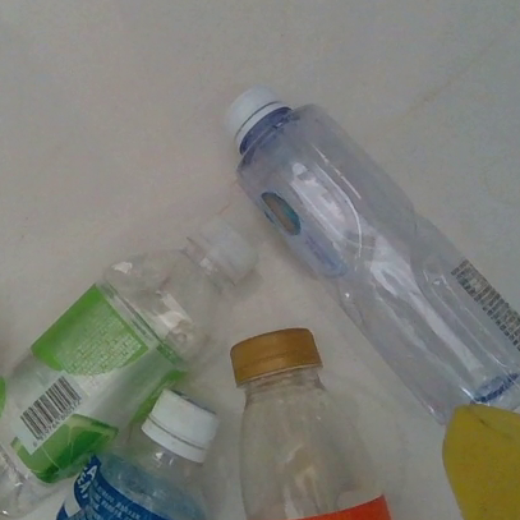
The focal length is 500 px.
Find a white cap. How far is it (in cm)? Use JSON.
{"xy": [258, 101], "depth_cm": 24.8}
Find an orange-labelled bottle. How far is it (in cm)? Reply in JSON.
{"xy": [312, 493], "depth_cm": 19.2}
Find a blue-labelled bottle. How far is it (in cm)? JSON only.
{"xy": [442, 327], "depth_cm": 20.0}
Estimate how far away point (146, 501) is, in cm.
19.3
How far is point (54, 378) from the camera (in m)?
0.21
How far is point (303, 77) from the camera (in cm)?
29.4
